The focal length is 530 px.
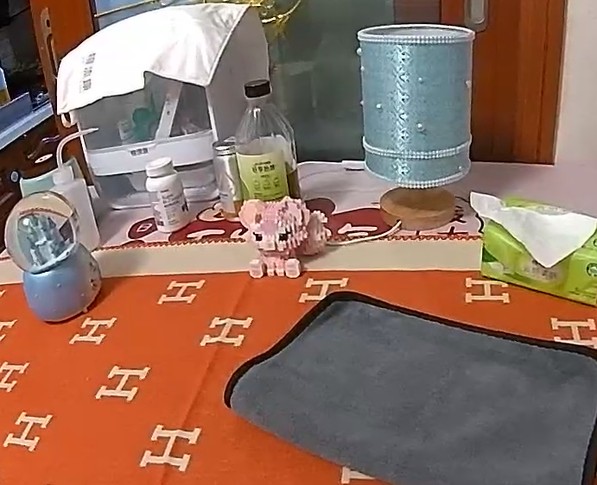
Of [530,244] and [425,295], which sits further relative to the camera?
[425,295]

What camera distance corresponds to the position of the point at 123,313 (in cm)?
60.5

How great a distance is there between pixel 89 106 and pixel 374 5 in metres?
0.476

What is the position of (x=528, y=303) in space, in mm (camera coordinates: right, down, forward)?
(235, 59, 505)

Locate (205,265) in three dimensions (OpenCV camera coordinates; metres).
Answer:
(-0.119, 0.026, 0.665)

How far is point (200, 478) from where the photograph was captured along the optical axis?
0.386 metres

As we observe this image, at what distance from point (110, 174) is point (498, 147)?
64.3 cm

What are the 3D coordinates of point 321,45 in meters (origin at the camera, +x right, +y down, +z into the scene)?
(0.025, -0.335, 0.853)

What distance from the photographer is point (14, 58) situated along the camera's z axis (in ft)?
7.147

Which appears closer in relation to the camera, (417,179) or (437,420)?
(437,420)

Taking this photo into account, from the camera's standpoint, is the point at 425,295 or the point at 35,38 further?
the point at 35,38

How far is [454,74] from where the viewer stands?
56.3cm

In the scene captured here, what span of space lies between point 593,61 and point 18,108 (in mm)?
1922

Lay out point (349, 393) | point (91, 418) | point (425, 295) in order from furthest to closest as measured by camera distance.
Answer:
point (425, 295), point (91, 418), point (349, 393)

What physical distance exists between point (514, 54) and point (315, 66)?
0.325m

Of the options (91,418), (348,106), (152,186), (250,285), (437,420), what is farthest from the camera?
(348,106)

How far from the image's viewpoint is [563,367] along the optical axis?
0.404 m

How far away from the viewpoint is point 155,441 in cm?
42.7

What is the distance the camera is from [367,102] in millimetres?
624

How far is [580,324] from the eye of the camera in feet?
1.519

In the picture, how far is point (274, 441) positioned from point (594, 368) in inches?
11.08

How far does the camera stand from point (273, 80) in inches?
35.26

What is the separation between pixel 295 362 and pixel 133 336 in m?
0.208
